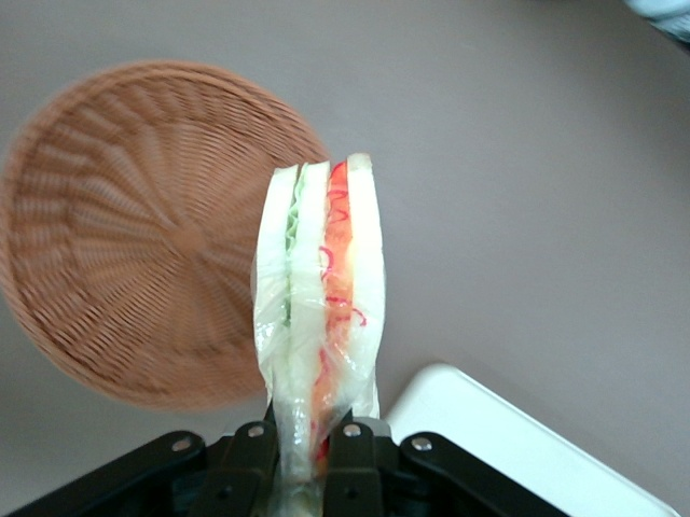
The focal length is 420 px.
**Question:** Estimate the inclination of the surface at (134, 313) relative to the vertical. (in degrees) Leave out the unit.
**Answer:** 86

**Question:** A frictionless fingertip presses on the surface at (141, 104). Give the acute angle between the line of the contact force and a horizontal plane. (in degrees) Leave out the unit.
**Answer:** 36

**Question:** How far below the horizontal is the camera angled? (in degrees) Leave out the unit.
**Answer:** 82

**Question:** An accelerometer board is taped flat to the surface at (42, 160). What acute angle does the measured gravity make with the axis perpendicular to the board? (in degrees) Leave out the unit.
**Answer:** 53

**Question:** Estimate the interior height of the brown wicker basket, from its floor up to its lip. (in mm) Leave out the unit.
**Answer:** 41

